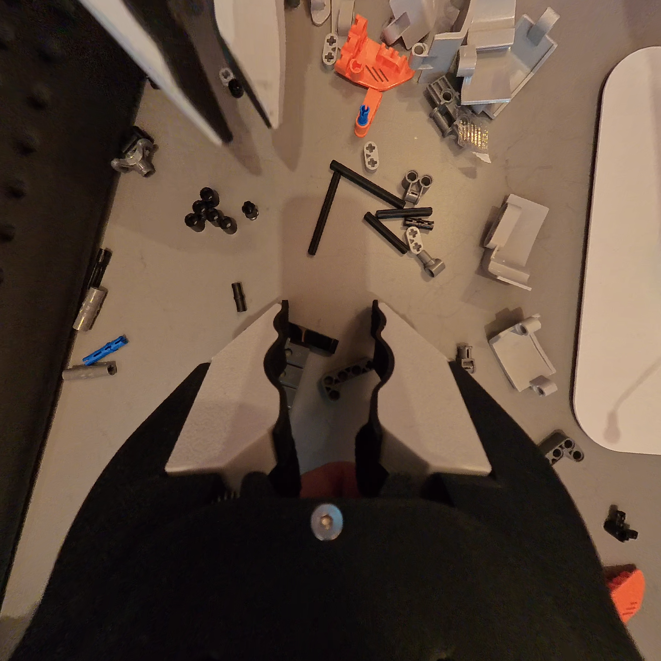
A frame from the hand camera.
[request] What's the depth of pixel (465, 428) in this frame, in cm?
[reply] roughly 7.1 cm
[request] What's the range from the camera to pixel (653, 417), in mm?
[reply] roughly 158 mm
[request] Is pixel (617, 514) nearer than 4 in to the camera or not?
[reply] nope
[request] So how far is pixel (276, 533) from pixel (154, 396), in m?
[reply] roughly 0.142 m
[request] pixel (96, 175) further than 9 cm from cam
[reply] yep
